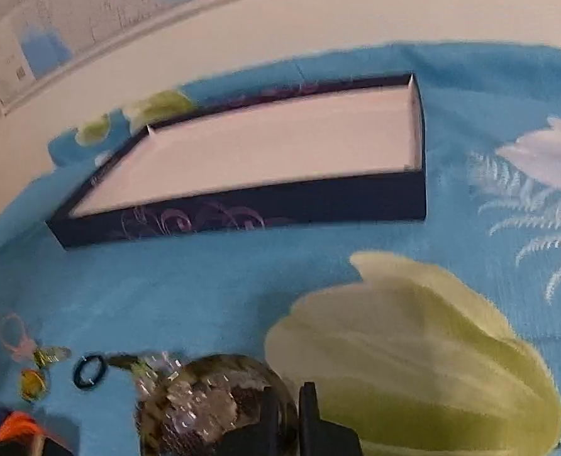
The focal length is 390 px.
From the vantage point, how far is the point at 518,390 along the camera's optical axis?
0.356 ft

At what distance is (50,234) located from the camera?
1.143 feet

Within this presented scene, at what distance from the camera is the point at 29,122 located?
609 mm

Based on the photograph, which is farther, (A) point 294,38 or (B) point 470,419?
(A) point 294,38

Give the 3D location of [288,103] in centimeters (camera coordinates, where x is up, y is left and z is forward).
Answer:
(12.6, -0.8, 37.4)

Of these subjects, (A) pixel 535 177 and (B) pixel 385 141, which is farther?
(B) pixel 385 141

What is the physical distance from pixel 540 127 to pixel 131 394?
13.33 inches

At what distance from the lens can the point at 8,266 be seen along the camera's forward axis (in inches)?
13.00

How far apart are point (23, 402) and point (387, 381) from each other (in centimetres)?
20.4

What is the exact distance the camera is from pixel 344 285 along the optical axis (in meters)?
0.179

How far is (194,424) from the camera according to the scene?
0.131 m

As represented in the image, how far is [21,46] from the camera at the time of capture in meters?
0.503

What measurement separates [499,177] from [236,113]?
269 millimetres

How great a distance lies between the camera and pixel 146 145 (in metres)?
0.427

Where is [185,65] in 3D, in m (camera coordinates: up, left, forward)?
(0.222, 0.125, 0.476)

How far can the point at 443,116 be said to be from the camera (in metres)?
0.301

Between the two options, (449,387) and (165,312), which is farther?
(165,312)

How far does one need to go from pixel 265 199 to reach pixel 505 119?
21.7 centimetres

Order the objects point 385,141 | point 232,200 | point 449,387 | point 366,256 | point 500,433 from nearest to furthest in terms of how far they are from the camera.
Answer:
1. point 500,433
2. point 449,387
3. point 366,256
4. point 232,200
5. point 385,141

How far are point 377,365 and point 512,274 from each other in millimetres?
79

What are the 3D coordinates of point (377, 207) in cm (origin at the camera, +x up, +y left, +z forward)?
(1.2, -5.2, 20.6)

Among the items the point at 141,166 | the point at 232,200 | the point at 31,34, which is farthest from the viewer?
the point at 31,34

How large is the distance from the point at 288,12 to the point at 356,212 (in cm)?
31.0
